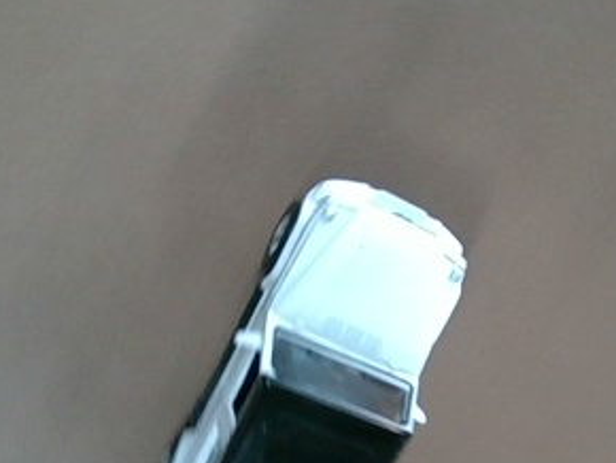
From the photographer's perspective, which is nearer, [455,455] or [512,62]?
[512,62]

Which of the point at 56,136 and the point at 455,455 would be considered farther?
the point at 455,455

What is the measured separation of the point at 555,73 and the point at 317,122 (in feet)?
0.235

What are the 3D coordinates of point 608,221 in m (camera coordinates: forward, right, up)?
(0.255, 0.094, 0.003)

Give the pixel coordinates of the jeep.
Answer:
[300,423]

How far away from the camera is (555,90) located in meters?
0.245

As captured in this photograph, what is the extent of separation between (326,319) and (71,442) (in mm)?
91

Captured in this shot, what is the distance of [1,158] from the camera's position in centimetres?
22.9

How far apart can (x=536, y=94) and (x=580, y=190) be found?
0.107ft

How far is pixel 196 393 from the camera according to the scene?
0.249 m

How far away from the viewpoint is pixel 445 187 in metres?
0.247

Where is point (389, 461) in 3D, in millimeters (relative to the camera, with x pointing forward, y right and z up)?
(210, 22, -60)

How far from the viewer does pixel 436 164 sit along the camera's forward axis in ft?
0.804

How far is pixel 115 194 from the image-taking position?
23.5 cm

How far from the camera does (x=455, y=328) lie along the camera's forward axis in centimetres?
25.5

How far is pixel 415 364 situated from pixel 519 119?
0.261 feet

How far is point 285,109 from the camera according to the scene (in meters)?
0.237

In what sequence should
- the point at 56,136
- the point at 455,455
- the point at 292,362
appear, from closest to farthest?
1. the point at 292,362
2. the point at 56,136
3. the point at 455,455
